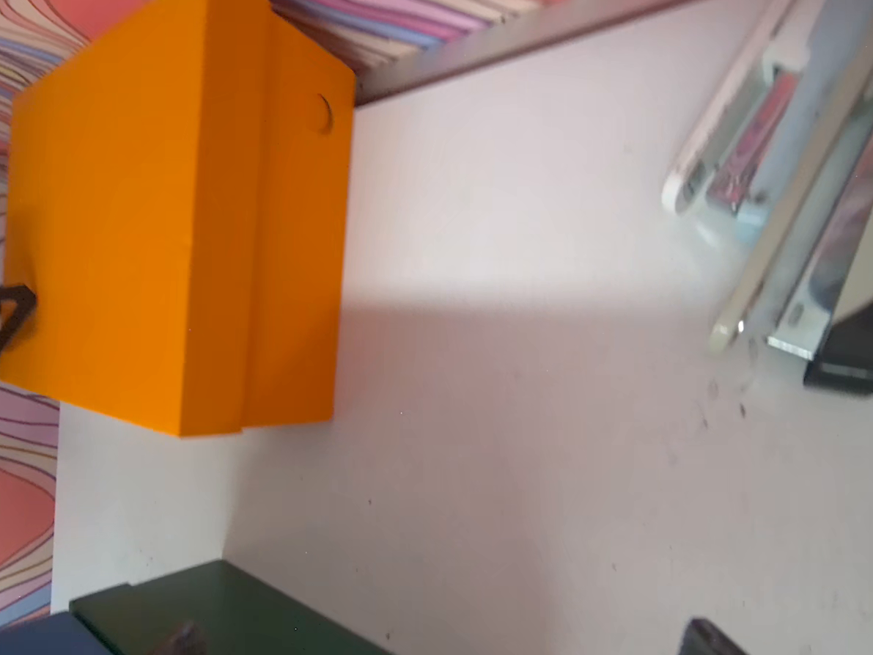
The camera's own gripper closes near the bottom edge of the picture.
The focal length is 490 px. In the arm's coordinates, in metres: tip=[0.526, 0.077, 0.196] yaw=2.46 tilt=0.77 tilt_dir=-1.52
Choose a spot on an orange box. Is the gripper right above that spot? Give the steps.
Orange box: pixel (184, 135)
Going straight down, the gripper lands at: (650, 503)
Offset right in the image ≈ -0.230 m
Offset up in the image ≈ 0.191 m
Image right, in the arm's axes = (cos(yaw), sin(yaw)) = (cos(2.46), sin(2.46)) = (-0.777, 0.630)
Image up, in the arm's axes = (-sin(yaw), cos(yaw)) = (-0.630, -0.777)
Move = offset right * image right + offset up * image up = -0.230 * (-0.777, 0.630) + 0.191 * (-0.630, -0.777) = (0.058, -0.293) m
Target = tip + move = (0.526, 0.077) + (0.058, -0.293) = (0.584, -0.216) m
Length of the move = sqrt(0.058^2 + (-0.293)^2) = 0.299 m
Lined up (within 0.02 m)? 0.299 >= 0.02, so no
